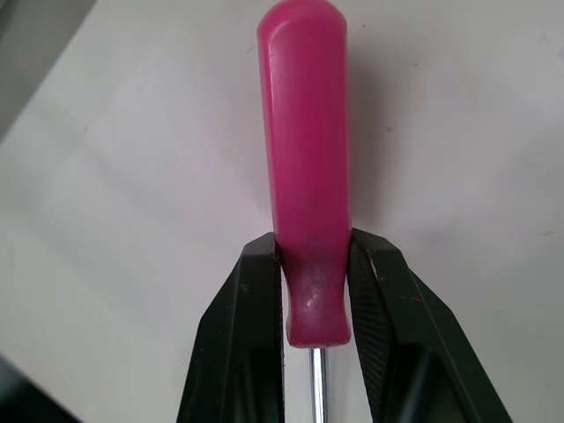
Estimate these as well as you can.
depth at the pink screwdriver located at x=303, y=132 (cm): 8
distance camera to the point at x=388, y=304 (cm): 6
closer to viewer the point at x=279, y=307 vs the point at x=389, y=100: point at x=279, y=307
